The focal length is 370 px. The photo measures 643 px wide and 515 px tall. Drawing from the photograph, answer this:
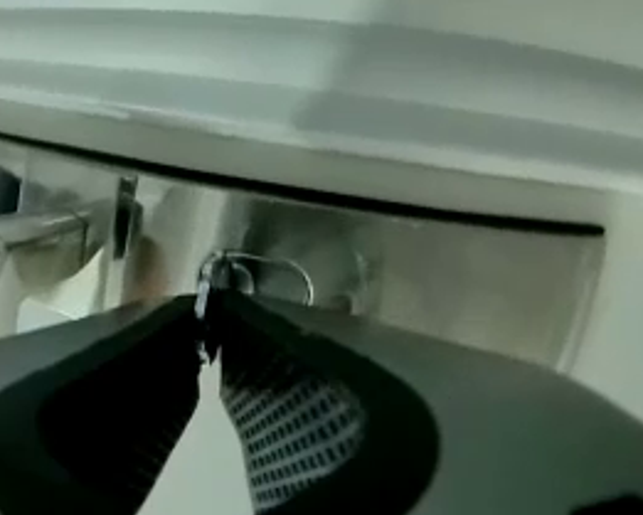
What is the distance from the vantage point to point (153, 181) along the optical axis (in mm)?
124

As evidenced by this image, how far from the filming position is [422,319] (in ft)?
0.462

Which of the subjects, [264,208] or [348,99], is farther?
[264,208]

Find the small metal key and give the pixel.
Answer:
(218, 289)

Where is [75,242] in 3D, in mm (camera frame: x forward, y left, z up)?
(122, 90, 0)

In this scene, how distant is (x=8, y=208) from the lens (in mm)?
130

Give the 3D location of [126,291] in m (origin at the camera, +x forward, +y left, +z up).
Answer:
(0.138, 0.074, -0.017)

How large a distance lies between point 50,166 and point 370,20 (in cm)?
13.5

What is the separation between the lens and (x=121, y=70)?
9.5 centimetres

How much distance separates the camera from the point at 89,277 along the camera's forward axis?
0.135 metres

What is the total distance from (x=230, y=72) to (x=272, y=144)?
0.037 m

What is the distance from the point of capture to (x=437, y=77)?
0.096 m

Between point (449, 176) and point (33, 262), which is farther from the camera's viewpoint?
point (449, 176)

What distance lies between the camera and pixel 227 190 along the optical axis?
0.126m

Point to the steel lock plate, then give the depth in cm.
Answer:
[486,262], 13.4 cm

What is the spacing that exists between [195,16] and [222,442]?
17.4 cm

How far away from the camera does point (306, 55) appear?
0.306 feet

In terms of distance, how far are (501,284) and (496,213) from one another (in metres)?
0.025
